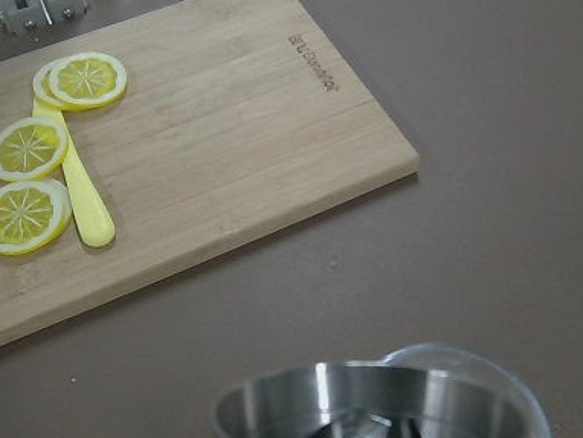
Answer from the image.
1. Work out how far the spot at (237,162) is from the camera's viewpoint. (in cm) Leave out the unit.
50.2
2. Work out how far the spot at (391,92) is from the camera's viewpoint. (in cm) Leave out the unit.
55.9
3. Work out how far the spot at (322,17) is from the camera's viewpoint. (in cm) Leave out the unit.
61.2
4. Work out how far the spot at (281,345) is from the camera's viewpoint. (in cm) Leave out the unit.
43.6
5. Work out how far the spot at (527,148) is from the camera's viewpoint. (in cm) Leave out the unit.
52.1
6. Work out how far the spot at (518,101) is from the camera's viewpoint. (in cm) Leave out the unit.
54.9
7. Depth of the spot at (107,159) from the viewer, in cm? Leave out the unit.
50.6
